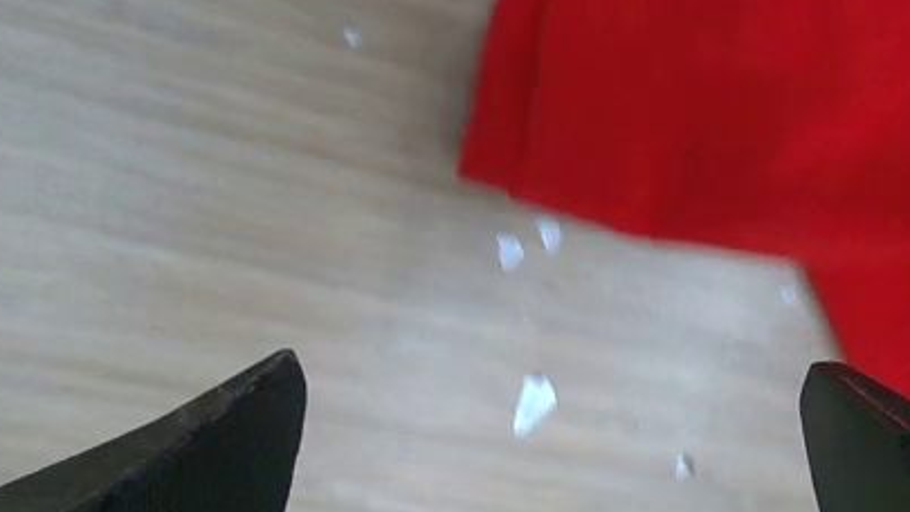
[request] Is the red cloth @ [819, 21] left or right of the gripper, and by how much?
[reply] Right 54 millimeters.
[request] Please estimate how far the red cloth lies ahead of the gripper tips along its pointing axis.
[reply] Around 76 millimeters.
